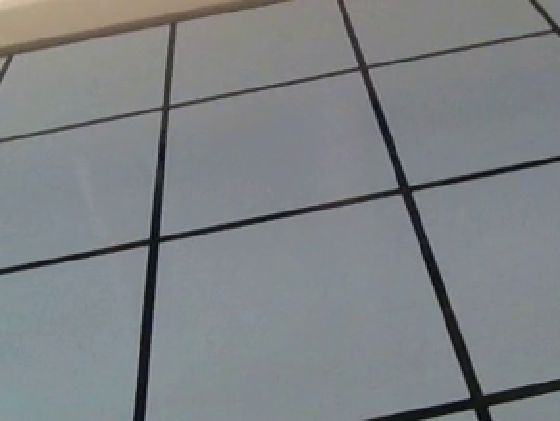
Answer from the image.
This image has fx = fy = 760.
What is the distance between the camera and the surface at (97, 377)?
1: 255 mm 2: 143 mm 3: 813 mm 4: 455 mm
1

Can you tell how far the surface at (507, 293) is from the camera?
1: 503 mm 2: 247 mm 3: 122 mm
2

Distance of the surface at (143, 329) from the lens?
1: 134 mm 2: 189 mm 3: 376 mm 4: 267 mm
4

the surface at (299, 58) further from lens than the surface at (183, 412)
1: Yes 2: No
1

